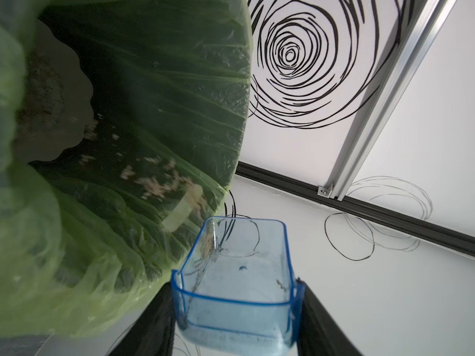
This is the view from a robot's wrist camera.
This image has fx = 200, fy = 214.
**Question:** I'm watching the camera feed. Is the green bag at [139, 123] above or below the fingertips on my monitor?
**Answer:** Above.

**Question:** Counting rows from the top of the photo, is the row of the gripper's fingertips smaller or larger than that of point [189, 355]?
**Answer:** Smaller.

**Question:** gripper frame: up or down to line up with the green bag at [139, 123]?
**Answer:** Up.

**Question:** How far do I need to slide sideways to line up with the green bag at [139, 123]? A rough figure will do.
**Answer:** Left by 12 centimeters.

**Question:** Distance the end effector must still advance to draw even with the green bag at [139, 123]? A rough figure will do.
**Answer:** 19 centimeters.

